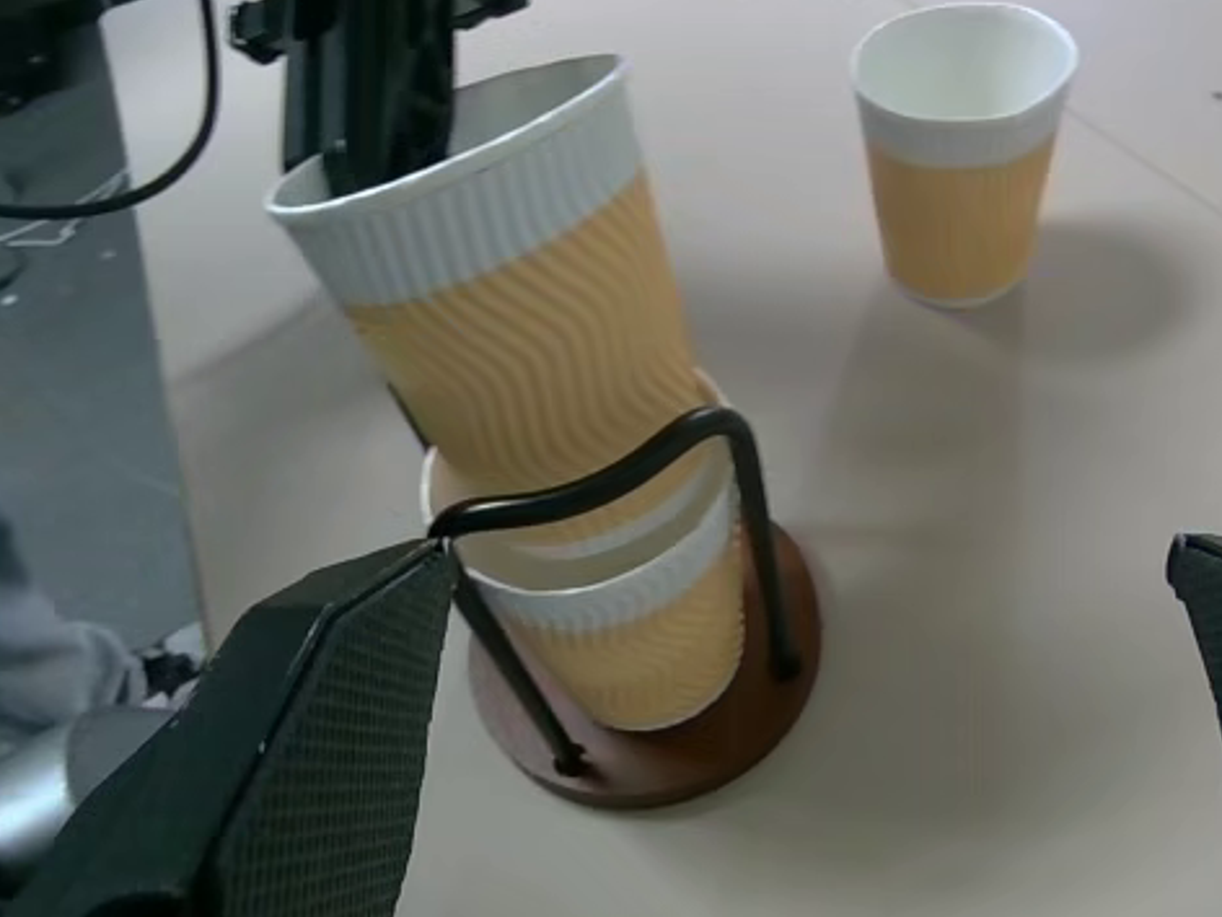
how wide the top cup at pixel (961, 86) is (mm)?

62 millimeters

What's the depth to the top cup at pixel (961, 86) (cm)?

37 centimeters

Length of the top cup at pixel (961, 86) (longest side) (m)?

0.10 meters

